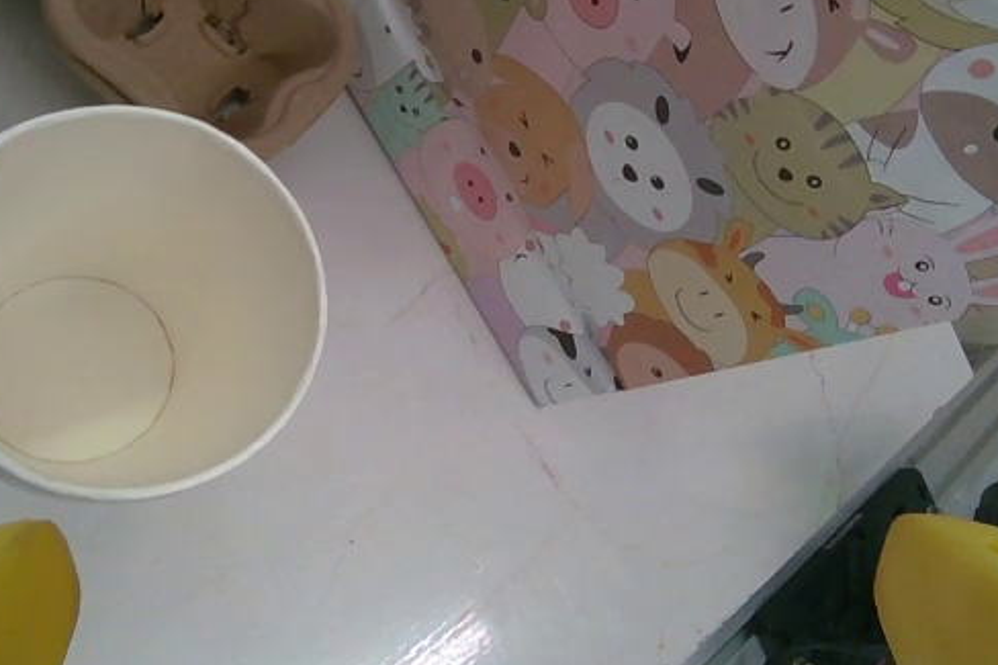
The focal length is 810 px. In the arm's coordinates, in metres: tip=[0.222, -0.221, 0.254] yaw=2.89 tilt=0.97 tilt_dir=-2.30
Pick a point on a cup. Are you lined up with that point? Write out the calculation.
Cup: pixel (117, 303)
Spot straight below the gripper: (104, 572)
Gap right in the image ≈ -0.016 m
Gap up in the image ≈ 0.085 m
Image right, in the arm's axes = (cos(yaw), sin(yaw)) = (cos(2.89), sin(2.89)) = (-0.969, 0.249)
Image up, in the arm's axes = (-sin(yaw), cos(yaw)) = (-0.249, -0.969)
Move = gap right × image right + gap up × image up = -0.016 × (-0.969, 0.249) + 0.085 × (-0.249, -0.969) = (-0.006, -0.086) m
Target = tip + move = (0.222, -0.221) + (-0.006, -0.086) = (0.216, -0.307) m
Distance to move = √((-0.006)² + (-0.086)²) = 0.086 m
Lined up (within 0.02 m)? 0.086 ≥ 0.02, so no
